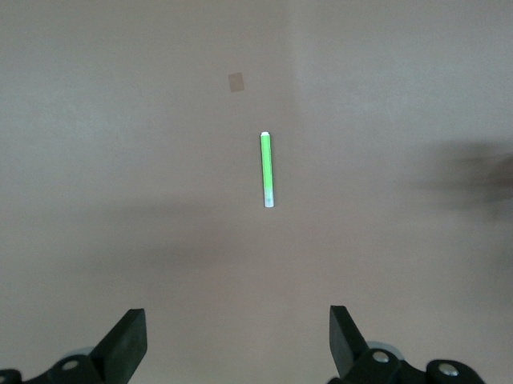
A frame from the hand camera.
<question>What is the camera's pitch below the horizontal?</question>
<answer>approximately 81°</answer>
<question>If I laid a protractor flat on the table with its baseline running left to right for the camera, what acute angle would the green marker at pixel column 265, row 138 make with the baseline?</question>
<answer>approximately 86°</answer>
